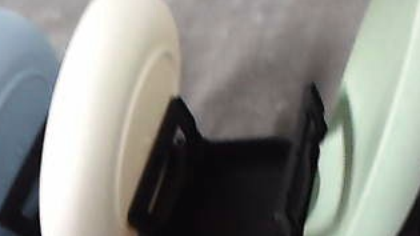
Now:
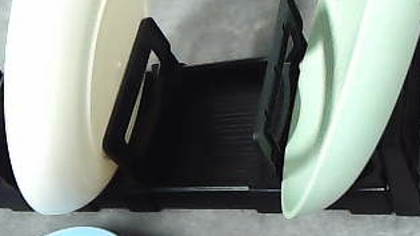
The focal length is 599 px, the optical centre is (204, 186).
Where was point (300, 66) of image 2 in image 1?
[320, 148]
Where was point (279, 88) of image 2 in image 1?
[300, 169]
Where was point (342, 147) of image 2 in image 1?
[364, 234]
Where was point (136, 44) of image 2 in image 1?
[164, 121]
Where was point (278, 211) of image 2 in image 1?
out of view
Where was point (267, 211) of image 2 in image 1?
out of view
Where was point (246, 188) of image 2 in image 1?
out of view
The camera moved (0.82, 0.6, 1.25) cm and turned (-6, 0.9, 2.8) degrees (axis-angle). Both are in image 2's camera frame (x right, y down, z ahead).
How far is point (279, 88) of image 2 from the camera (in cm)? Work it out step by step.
Match in image 1: (300, 169)
Lens distortion: small
Corrected for the turn = (300, 169) rotated by (6, -0.9, -2.8) degrees = (289, 101)
Shift in y = 101 - 88 = 13 px
Pixels from centre = 101 - 186 = -85 px
Depth = (focal length * move down - pixels from centre * move ahead) / shift = (599 * 0.6 - (-85) * 1.25) / 13 = (359.4 - (-106.25)) / 13 = 465.65 / 13 = 35.8 cm
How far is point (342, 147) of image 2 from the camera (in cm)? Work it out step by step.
Match in image 1: (364, 234)
Lens distortion: small
Corrected for the turn = (364, 234) rotated by (6, -0.9, -2.8) degrees = (354, 164)
Shift in y = 164 - 147 = 17 px
Pixels from centre = 164 - 186 = -22 px
Depth = (focal length * move down - pixels from centre * move ahead) / shift = (599 * 0.6 - (-22) * 1.25) / 17 = (359.4 - (-27.5)) / 17 = 386.9 / 17 = 22.8 cm
